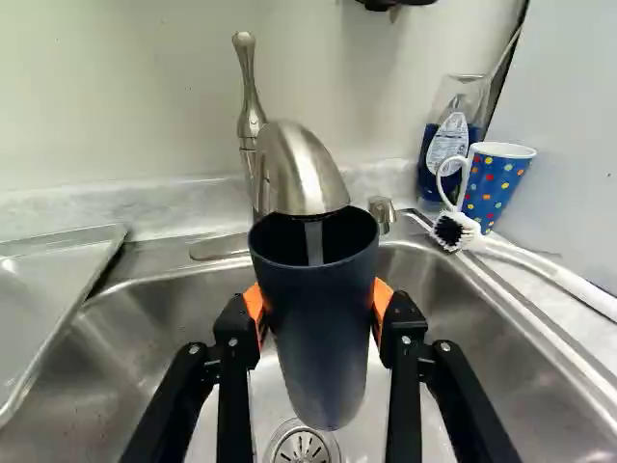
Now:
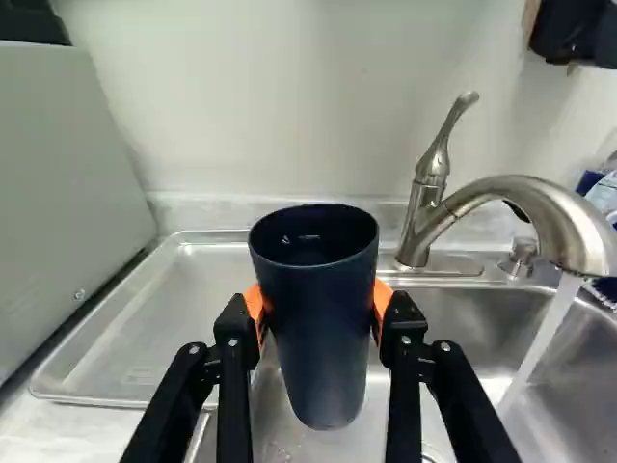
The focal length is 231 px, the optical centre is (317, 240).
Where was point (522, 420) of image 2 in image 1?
hidden
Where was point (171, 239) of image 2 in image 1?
out of view
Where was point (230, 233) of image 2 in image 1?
[59, 236]
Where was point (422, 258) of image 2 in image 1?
hidden
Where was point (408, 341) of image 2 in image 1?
on the gripper
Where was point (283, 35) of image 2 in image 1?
out of view
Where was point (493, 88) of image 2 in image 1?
[318, 40]
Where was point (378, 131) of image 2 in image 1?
[207, 95]
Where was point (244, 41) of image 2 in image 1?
out of view
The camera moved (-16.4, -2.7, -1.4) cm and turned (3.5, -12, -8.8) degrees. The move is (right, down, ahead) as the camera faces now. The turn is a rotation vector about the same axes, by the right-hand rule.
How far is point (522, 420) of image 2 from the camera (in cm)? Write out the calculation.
In image 1: hidden, so can't triangulate
Estimated depth ~ 39.8 cm
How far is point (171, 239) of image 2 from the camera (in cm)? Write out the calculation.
In image 1: out of view, so can't triangulate
Estimated depth ~ 45.4 cm
